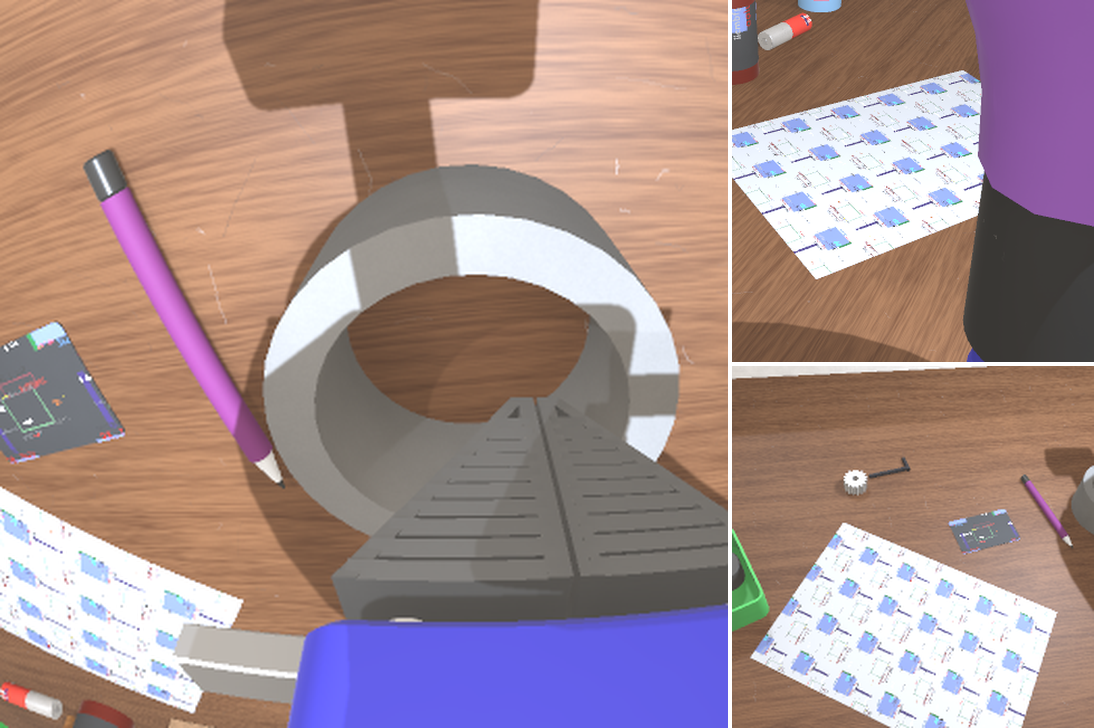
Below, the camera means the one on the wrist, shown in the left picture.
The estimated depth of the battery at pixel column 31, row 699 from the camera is 0.429 metres.
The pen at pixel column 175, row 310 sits 0.171 metres from the camera.
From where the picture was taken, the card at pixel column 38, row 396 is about 0.212 metres away.
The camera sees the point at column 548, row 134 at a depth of 0.136 metres.
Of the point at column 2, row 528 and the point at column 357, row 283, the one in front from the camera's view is the point at column 357, row 283.
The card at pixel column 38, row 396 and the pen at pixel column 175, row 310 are 0.094 metres apart.
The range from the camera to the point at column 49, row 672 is 0.398 metres.
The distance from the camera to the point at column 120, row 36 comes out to 0.135 metres.
